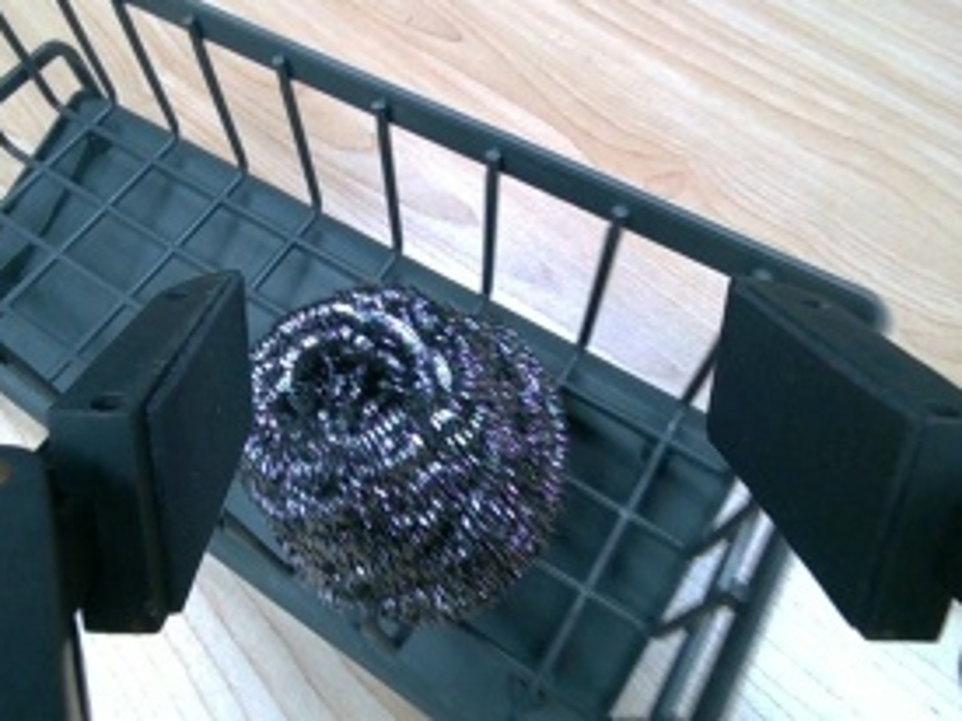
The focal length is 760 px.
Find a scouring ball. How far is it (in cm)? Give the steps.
Pixel: (407, 446)
Edge pixels: (388, 616), (422, 296)
Size in the image = √((422 − 388)² + (616 − 296)²) = 322 px
Actual size ≈ 5.4 cm
Depth = focal length × actual size ÷ size in the image = 760 × 5.4 ÷ 322 = 12.7 cm
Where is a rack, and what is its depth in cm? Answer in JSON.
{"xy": [99, 211], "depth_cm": 22.5}
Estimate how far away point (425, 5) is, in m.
0.321
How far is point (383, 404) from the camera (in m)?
0.123
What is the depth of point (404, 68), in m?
0.302
